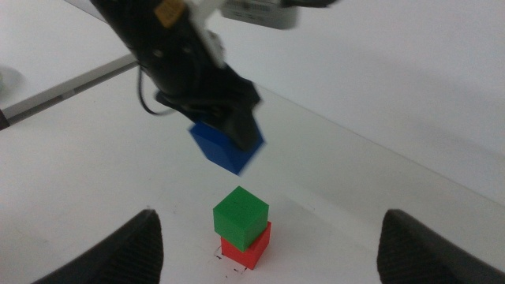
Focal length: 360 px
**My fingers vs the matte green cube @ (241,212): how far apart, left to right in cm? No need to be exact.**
2 to the left

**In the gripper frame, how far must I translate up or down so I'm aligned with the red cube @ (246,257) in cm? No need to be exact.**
24 down

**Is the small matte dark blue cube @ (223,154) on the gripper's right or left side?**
left

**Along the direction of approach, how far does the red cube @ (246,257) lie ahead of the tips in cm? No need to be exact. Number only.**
29

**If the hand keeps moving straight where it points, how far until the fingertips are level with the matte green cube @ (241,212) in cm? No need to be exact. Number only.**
28

